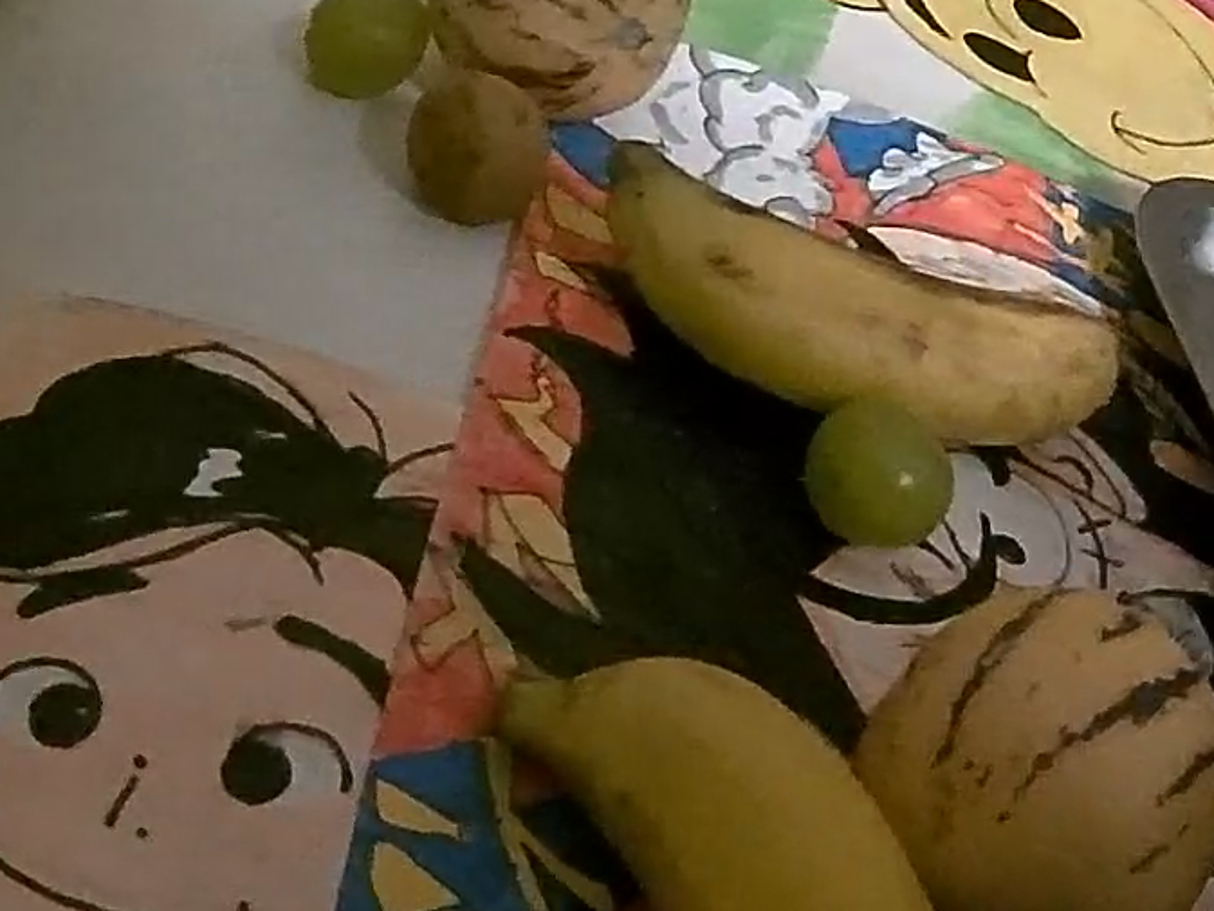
Point to a green grape, then give the depth in inches.
Answer: (879, 475), 8 inches
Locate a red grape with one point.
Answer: Not in frame.
Find a brown fruit and give the pixel.
Answer: (473, 150)
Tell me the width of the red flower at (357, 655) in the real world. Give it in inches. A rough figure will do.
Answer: Not in frame.
